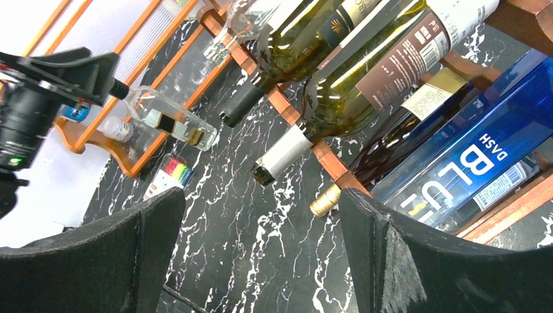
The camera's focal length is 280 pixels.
1. Which has more distance from the camera: the spot at pixel <10, 214> or the spot at pixel <304, 242>? Answer in a sentence.
Of the spot at pixel <304, 242> and the spot at pixel <10, 214>, the more remote from the camera is the spot at pixel <10, 214>.
2. How far into the scene is the spot at pixel <362, 141>, counting from the camera (millimetres)? Answer in a sentence.
The spot at pixel <362, 141> lies at roughly 519 mm from the camera.
3. What distance separates the spot at pixel <136, 265> from the camera (millimetres)? Answer in a sentence.
Looking through the camera, the spot at pixel <136, 265> is about 97 mm away.
4. 400 mm — is the spot at pixel <205, 229> closer than that to the camera? Return a boolean.
false
